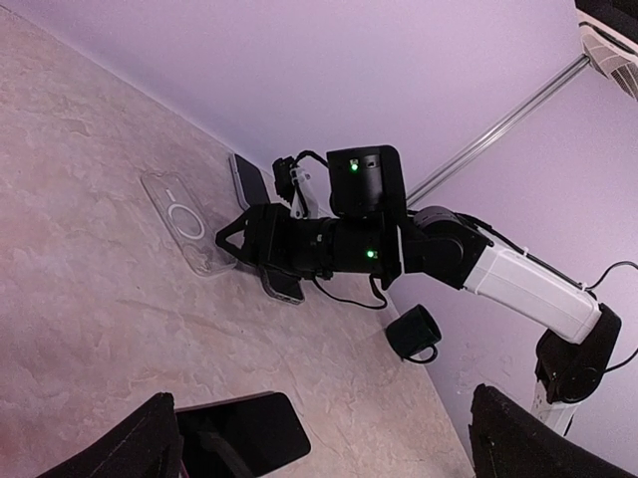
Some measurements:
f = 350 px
Q: How much approach distance remains between the fingertips and the phone located at (282,286)?
A: approximately 0.338 meters
Q: Side offset from my fingertips to the phone located at (282,286)?
A: left 0.051 meters
